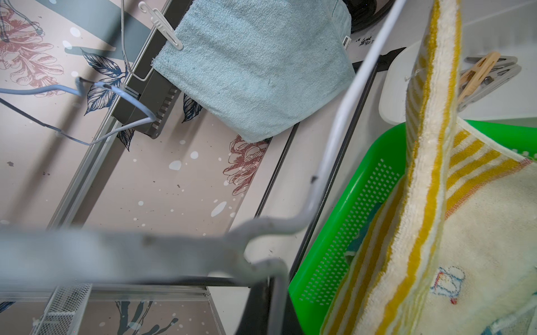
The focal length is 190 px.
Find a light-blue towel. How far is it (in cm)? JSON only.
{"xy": [261, 64], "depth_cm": 38.0}
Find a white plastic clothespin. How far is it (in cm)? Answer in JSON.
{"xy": [159, 20], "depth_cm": 29.5}
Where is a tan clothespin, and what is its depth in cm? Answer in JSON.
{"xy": [472, 78], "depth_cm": 29.0}
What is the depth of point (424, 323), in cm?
21.1
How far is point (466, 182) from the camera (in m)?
0.235
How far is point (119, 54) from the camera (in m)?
0.457
